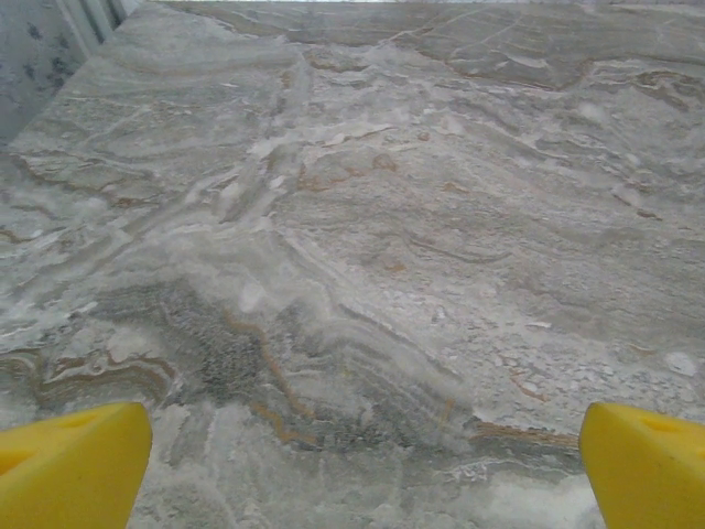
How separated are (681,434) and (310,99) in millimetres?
272

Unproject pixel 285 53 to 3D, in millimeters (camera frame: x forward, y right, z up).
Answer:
(329, -55, 162)

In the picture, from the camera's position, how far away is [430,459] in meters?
0.149

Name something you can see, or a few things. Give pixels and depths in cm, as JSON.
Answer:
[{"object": "bare marble table", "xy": [364, 220], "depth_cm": 21.9}]

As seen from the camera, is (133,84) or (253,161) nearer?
(253,161)

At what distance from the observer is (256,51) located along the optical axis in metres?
0.333

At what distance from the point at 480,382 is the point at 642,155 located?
0.177 m

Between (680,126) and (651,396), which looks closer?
(651,396)

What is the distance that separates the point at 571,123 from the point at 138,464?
28.1cm

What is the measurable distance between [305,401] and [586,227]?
0.518 ft

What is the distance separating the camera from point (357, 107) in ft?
0.925

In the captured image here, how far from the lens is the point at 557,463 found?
14.7 centimetres

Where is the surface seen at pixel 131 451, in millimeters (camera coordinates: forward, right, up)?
(88, -46, -38)

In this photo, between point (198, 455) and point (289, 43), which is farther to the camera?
point (289, 43)

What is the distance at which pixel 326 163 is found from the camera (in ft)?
0.812

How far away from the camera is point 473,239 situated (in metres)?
0.209

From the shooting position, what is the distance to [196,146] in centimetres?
26.1

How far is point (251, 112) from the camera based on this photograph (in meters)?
0.282
